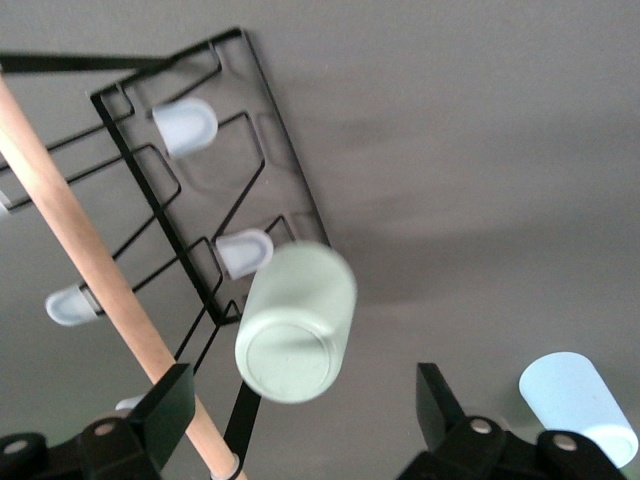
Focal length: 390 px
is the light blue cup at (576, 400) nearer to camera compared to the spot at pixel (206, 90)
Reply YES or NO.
NO.

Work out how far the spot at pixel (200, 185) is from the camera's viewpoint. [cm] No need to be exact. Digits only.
33

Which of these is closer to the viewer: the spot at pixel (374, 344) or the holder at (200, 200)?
holder at (200, 200)

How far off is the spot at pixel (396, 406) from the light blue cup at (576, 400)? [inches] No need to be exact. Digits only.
7

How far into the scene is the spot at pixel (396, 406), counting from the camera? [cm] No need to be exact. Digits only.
42

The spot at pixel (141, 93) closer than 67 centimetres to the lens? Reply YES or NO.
YES.

